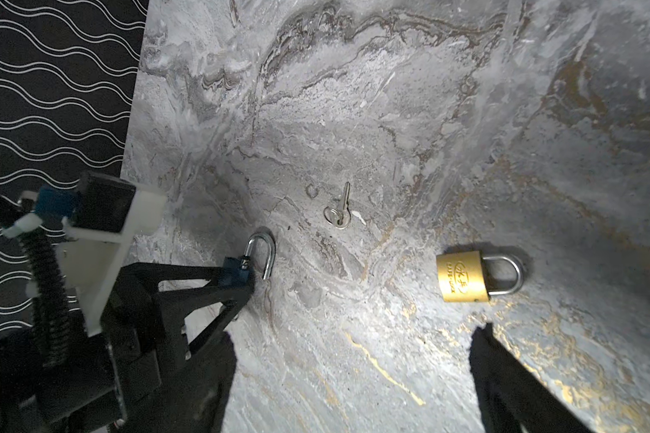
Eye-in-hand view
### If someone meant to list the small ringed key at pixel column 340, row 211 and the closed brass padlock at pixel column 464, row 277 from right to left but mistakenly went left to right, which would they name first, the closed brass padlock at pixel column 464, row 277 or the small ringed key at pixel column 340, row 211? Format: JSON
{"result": "the small ringed key"}

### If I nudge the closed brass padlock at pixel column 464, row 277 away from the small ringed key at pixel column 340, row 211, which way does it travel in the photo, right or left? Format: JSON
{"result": "right"}

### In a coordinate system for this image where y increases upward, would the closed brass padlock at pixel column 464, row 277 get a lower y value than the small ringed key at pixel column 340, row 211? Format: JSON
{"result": "yes"}

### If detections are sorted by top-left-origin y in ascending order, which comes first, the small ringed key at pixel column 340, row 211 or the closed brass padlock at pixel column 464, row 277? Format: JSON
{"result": "the small ringed key"}

